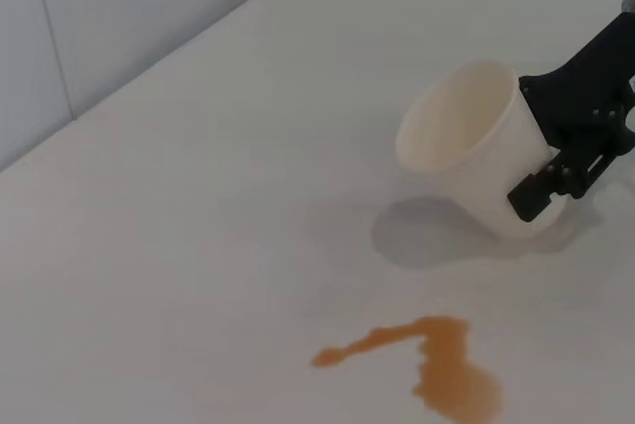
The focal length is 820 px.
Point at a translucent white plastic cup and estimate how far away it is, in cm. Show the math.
Pixel: (470, 134)
Endpoints: (441, 81), (512, 238)
Size in the image = sqrt((512 - 441)^2 + (238 - 81)^2) = 172 px
Real size ≈ 9.4 cm
Depth = focal length * real size / size in the image = 820 * 9.4 / 172 = 44.8 cm
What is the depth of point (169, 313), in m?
0.41
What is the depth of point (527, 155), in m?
0.41
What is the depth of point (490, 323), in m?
0.40
